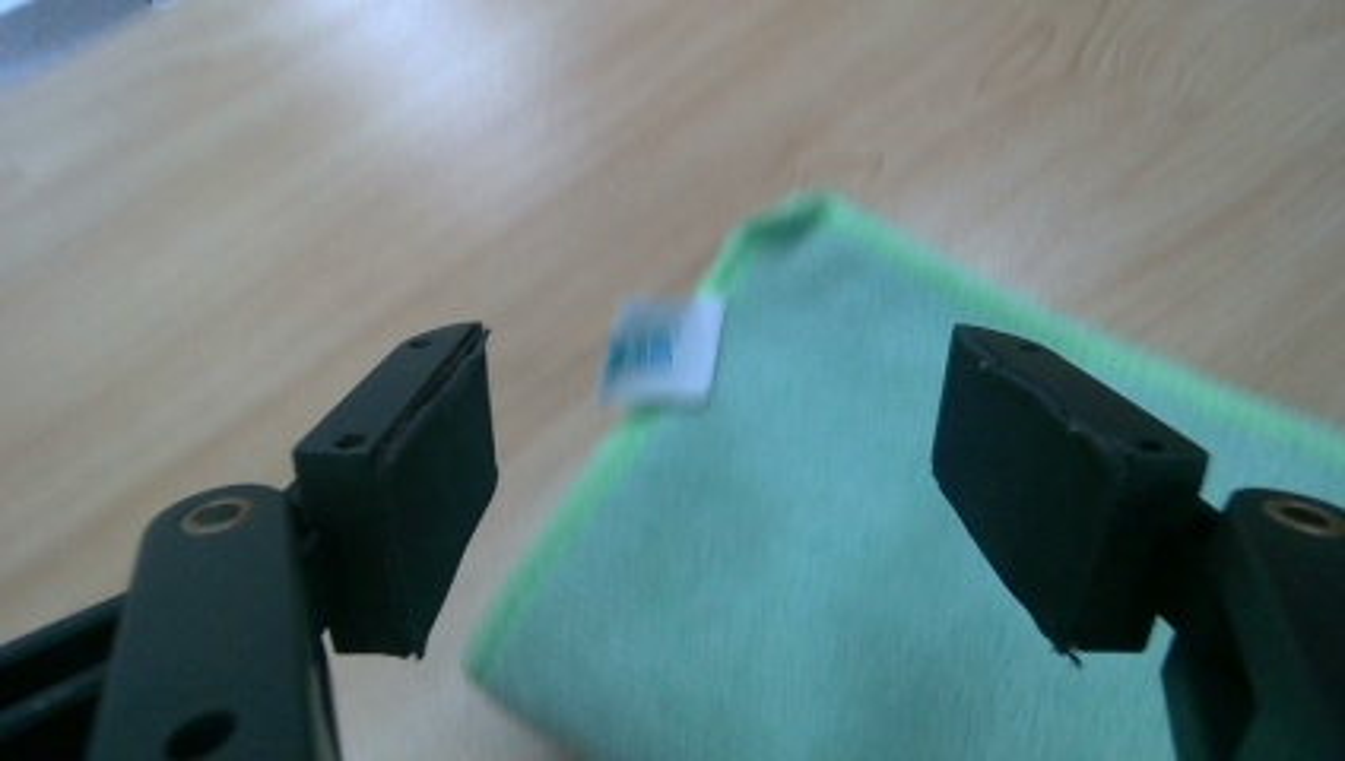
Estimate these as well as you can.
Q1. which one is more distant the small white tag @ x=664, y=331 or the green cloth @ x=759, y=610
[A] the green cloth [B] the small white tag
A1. [B] the small white tag

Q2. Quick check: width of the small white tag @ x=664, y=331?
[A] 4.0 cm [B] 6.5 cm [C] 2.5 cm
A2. [C] 2.5 cm

